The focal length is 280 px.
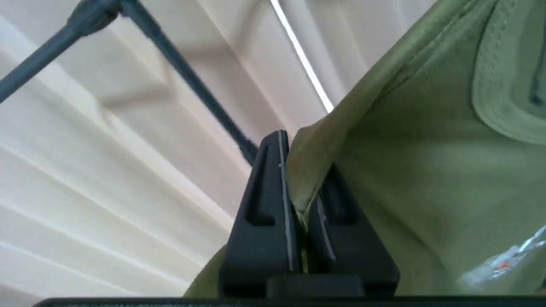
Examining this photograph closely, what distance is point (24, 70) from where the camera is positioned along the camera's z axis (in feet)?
1.13

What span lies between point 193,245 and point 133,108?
0.51 metres

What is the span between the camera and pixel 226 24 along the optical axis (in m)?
0.53

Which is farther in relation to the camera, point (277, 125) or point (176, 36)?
point (277, 125)

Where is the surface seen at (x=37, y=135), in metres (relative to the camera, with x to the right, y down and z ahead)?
(-0.482, -0.036, 0.559)

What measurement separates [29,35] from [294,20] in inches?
16.57

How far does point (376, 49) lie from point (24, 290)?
1183 mm

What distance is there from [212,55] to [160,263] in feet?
2.37

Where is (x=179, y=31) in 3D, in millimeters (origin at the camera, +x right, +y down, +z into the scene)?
(-168, -223, 503)

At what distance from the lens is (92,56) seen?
0.50 meters

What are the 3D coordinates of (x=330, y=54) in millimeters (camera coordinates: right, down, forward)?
(109, -182, 509)

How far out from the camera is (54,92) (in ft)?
1.73

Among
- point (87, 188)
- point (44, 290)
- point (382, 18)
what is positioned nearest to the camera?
point (382, 18)

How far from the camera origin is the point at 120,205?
71.2cm

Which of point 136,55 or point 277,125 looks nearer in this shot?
point 136,55

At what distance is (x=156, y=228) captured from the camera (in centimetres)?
80.1

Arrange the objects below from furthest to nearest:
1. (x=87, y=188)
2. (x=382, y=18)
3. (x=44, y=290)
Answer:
(x=44, y=290) > (x=87, y=188) > (x=382, y=18)

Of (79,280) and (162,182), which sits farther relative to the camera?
(79,280)

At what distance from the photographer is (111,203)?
27.57 inches

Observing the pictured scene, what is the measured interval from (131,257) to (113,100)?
0.56m

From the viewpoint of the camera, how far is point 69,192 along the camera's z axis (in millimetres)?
662

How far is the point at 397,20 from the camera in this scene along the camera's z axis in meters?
0.52

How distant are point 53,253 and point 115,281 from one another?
0.760ft
